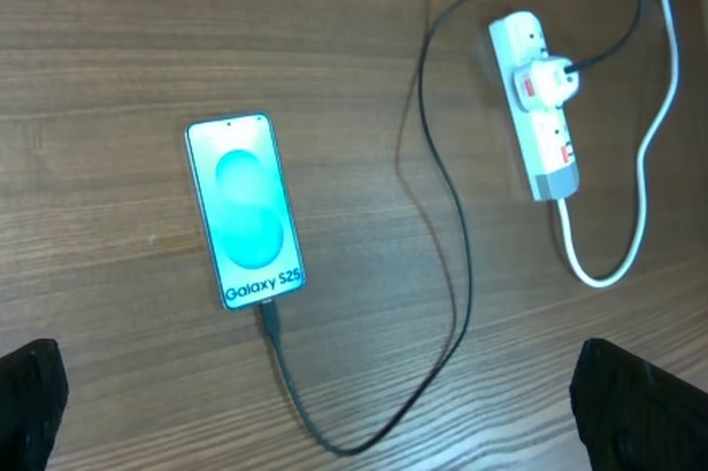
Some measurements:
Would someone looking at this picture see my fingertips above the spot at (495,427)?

yes

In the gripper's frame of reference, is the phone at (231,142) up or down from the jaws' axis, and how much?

down by 82 millimetres

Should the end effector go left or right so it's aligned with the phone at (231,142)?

left

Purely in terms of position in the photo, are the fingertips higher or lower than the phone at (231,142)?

lower

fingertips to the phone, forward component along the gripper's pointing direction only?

314 millimetres

